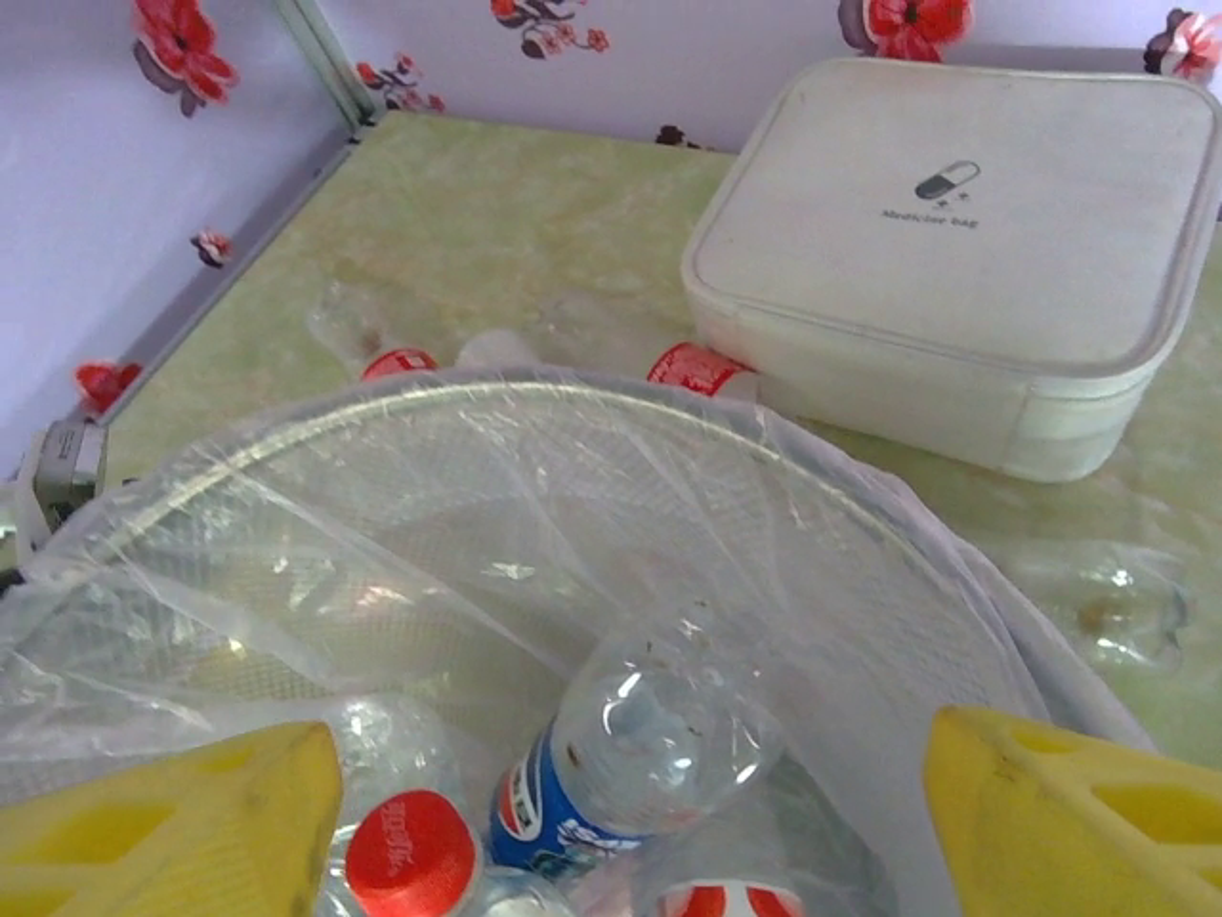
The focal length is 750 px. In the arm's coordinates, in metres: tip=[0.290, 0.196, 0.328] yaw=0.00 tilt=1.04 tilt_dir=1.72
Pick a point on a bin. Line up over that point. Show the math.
Bin: pixel (573, 411)
Where the gripper would land: (780, 882)
Gap right in the image ≈ -0.025 m
Gap up in the image ≈ 0.095 m
Image right, in the arm's axes = (cos(yaw), sin(yaw)) = (cos(0.00), sin(0.00)) = (1.000, 0.000)
Image up, in the arm's axes = (-sin(yaw), cos(yaw)) = (0.000, 1.000)
Move = gap right * image right + gap up * image up = -0.025 * (1.000, 0.000) + 0.095 * (0.000, 1.000) = (-0.025, 0.095) m
Target = tip + move = (0.290, 0.196) + (-0.025, 0.095) = (0.265, 0.291) m
Length of the move = sqrt((-0.025)^2 + 0.095^2) = 0.098 m
Lined up before the move (within 0.02 m)? 0.098 >= 0.02, so no
